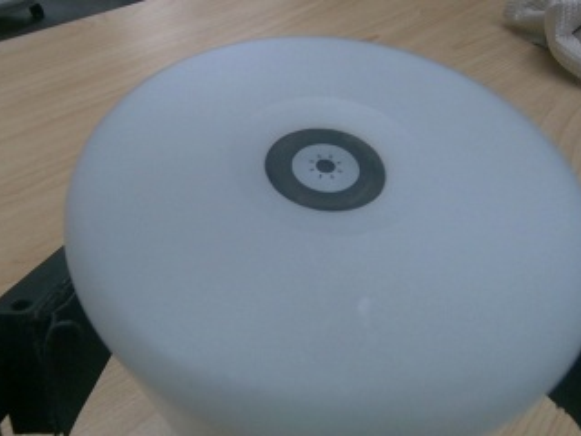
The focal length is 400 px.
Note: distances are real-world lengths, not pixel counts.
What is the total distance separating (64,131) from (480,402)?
273 millimetres

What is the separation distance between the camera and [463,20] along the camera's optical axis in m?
0.375

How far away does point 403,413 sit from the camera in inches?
1.93

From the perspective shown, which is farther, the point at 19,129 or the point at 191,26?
the point at 191,26

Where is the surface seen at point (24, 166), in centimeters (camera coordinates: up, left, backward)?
(3.1, 16.1, -22.5)

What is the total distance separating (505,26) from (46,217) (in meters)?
0.406

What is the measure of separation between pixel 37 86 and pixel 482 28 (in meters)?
0.377

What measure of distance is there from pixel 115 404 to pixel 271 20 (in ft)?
1.089

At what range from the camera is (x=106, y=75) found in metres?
0.289

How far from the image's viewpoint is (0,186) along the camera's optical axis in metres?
0.214

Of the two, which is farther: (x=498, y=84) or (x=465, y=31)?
(x=465, y=31)

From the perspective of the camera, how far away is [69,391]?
0.074m

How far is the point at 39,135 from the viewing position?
0.243 metres

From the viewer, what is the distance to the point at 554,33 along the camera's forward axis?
30.9 cm

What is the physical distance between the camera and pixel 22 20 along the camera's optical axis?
1.394m

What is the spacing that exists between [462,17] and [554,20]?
0.295ft

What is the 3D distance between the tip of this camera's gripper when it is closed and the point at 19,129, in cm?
23.2

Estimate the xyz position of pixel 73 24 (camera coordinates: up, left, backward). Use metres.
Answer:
(0.174, 0.195, -0.338)

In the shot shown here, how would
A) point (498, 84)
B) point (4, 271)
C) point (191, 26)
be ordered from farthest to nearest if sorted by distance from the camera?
1. point (191, 26)
2. point (498, 84)
3. point (4, 271)

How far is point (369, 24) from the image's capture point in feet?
1.189

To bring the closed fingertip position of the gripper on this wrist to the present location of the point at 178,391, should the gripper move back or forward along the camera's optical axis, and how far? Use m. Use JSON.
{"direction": "back", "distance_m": 0.064}

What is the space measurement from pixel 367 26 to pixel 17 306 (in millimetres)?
367

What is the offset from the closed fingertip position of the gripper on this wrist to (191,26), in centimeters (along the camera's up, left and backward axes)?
(17.9, 8.9, -23.1)

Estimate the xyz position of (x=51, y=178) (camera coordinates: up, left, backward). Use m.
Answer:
(0.023, 0.140, -0.220)

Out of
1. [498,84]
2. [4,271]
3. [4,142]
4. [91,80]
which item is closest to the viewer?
[4,271]

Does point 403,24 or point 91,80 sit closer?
point 91,80

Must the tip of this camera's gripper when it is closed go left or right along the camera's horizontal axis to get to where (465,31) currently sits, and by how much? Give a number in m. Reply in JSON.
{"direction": "right", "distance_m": 0.154}
